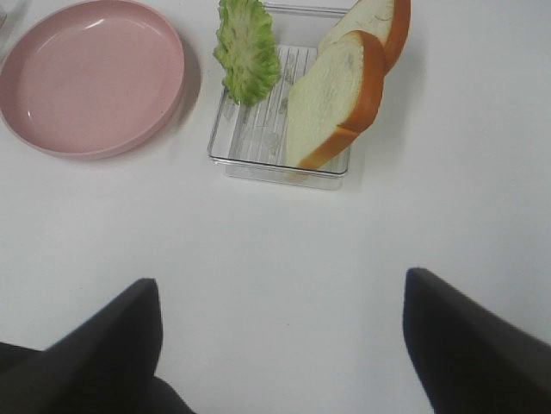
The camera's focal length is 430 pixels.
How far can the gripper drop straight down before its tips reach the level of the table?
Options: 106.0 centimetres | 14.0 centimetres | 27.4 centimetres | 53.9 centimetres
27.4 centimetres
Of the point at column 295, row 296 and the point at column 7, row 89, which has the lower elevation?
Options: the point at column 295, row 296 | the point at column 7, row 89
the point at column 295, row 296
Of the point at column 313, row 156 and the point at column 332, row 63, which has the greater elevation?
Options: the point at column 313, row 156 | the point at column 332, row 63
the point at column 332, row 63
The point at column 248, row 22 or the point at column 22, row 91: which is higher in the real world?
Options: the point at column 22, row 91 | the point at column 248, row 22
the point at column 248, row 22
